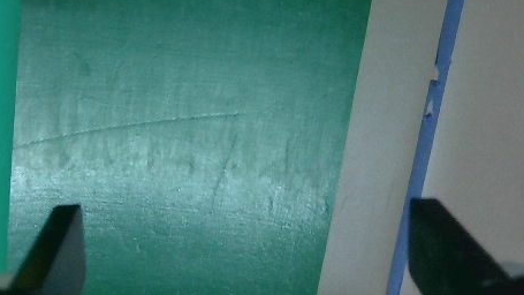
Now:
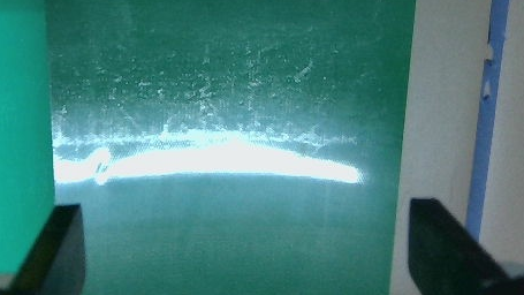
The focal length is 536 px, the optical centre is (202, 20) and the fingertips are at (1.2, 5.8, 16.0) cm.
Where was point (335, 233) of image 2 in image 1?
[273, 229]
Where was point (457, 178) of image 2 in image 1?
[395, 188]
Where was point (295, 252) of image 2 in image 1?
[235, 247]
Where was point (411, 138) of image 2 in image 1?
[355, 148]
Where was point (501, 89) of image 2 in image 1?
[443, 109]
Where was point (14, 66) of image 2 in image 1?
out of view
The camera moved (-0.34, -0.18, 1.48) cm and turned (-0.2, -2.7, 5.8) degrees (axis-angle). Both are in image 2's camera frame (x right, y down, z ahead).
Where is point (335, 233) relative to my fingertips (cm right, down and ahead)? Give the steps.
In image 1: (273, 229)
Lens distortion: small
With the camera's turn undone = (273, 229) rotated by (0.2, 2.7, -5.8) degrees = (320, 219)
Shift in x = 320 - 335 = -15 px
Pixels from centre = 320 - 202 = 118 px
Depth = (focal length × move right - pixels from centre × move ahead) / shift = (536 × (-0.34) - 118 × 1.48) / (-15) = (-182.24 - 174.64) / (-15) = -356.88 / (-15) = 23.8 cm
Right of the camera = (x - centre x) × depth / focal length = (335 - 202) × 23.8 / 536 = 5.9 cm
Down from the camera = (y - centre y) × depth / focal length = (233 - 20) × 23.8 / 536 = 9.5 cm
Offset = (right, down, depth) - fingertips = (5.9, 9.5, 23.8) - (1.2, 5.8, 16.0) = (4.7, 3.7, 7.8) cm
If I closed now, would that point be between the fingertips? no
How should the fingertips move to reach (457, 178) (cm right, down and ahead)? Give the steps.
In image 1: (395, 188)
Lens distortion: small
With the camera's turn undone = (395, 188) rotated by (0.2, 2.7, -5.8) degrees = (440, 167)
Shift in x = 440 - 457 = -17 px
Pixels from centre = 440 - 202 = 238 px
Depth = (focal length × move right - pixels from centre × move ahead) / shift = (536 × (-0.34) - 238 × 1.48) / (-17) = (-182.24 - 352.24) / (-17) = -534.48 / (-17) = 31.4 cm
Right of the camera = (x - centre x) × depth / focal length = (457 - 202) × 31.4 / 536 = 14.9 cm
Down from the camera = (y - centre y) × depth / focal length = (178 - 20) × 31.4 / 536 = 9.3 cm
Offset = (right, down, depth) - fingertips = (14.9, 9.3, 31.4) - (1.2, 5.8, 16.0) = (13.7, 3.5, 15.4) cm
If I closed now, would that point be between the fingertips? no
